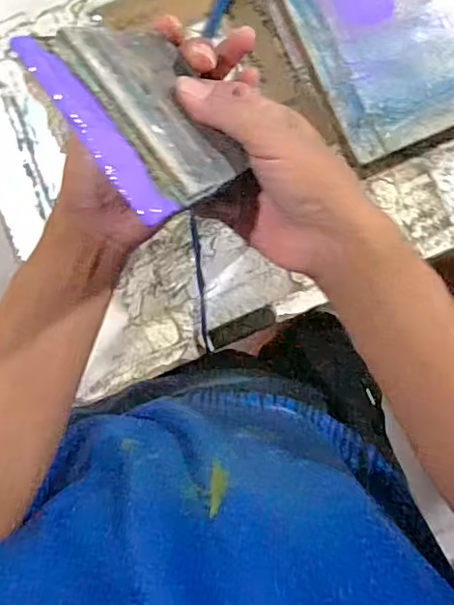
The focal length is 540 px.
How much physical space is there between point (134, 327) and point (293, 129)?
0.437m

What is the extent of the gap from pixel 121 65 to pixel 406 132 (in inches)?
17.28

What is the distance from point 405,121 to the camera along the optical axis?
1.968ft

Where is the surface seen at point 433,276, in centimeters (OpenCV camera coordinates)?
(11.5, -1.7, 30.3)

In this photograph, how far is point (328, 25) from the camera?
0.613 metres

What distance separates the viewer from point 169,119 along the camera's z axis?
272mm

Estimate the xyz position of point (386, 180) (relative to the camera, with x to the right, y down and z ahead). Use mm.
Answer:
(205, -159, 674)

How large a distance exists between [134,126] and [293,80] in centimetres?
45.5

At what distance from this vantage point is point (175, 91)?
0.285 m

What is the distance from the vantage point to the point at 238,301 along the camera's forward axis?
0.675m

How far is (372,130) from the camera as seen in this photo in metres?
0.596

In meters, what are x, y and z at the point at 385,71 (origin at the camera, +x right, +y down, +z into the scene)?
(0.201, -0.291, 0.632)

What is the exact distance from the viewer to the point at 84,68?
25.6cm

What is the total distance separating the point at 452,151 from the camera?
66.7 cm

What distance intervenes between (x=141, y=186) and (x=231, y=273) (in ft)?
1.410

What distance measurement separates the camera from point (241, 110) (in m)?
0.284

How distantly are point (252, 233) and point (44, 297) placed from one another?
135 mm
